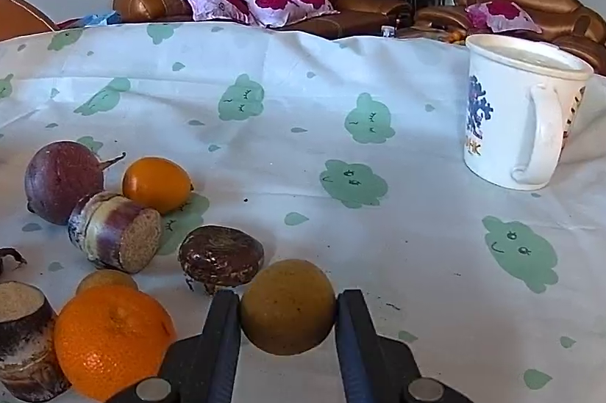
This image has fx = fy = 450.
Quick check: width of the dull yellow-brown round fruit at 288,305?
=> ~24 mm
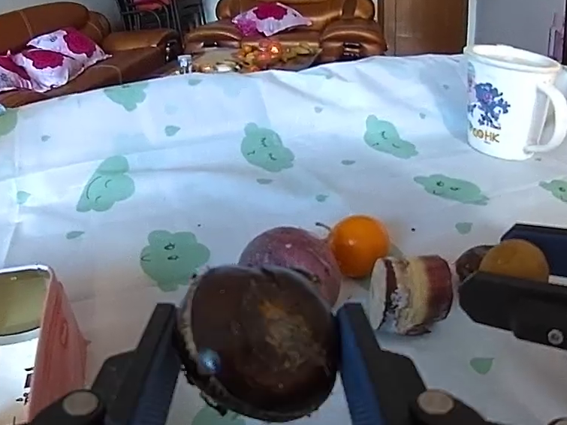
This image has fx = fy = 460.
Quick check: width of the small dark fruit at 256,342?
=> ~38 mm
